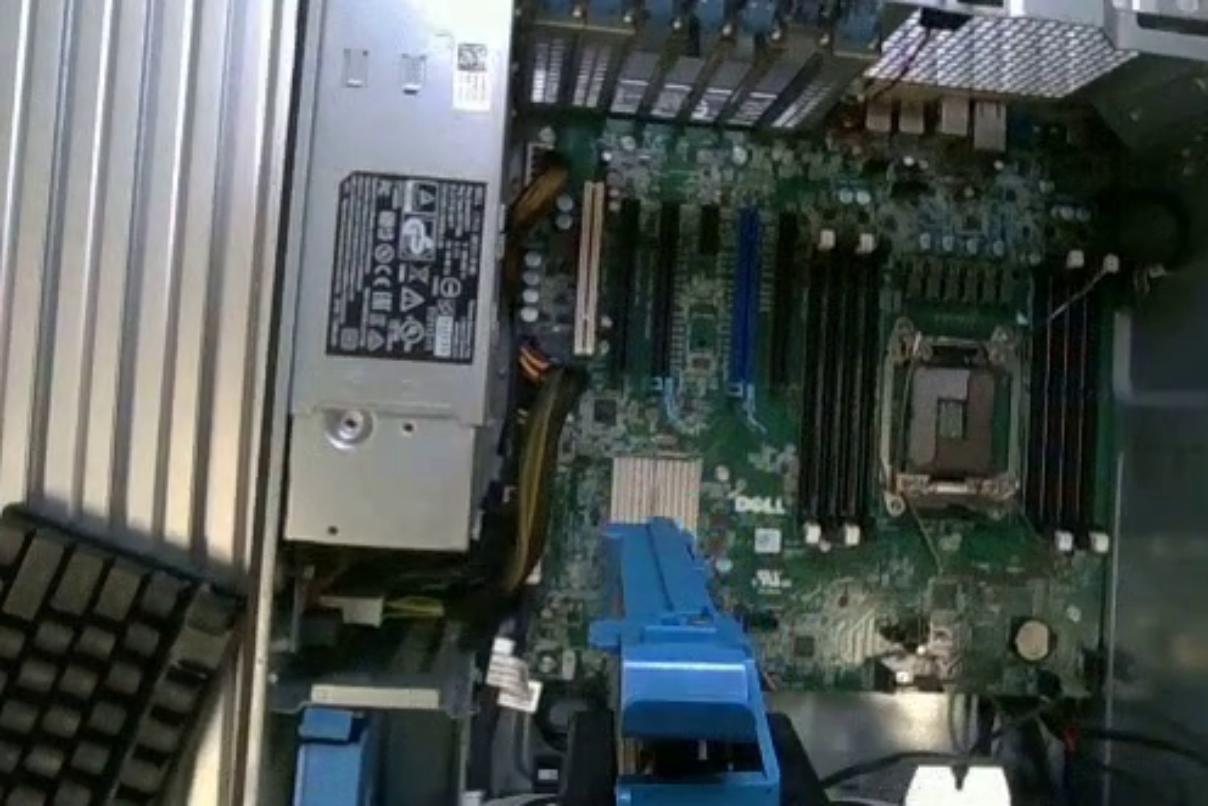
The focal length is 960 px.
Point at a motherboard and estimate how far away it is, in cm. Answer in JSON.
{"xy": [841, 337], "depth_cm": 49.4}
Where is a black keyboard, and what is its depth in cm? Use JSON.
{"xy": [47, 731], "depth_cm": 43.5}
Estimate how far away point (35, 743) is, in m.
0.432
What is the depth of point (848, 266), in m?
0.495
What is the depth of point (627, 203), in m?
0.479
